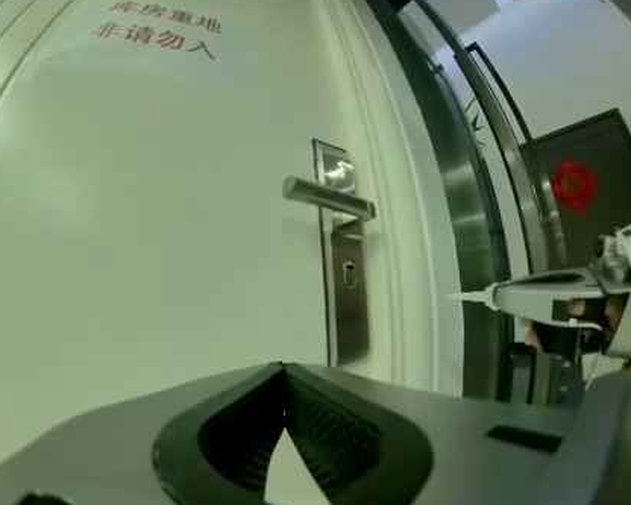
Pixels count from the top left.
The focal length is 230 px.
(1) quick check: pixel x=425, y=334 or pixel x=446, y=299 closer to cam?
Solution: pixel x=425, y=334
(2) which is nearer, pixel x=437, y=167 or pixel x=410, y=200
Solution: pixel x=410, y=200
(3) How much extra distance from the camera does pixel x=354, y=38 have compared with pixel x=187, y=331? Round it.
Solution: 0.27 metres
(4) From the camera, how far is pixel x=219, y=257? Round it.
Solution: 0.22 metres
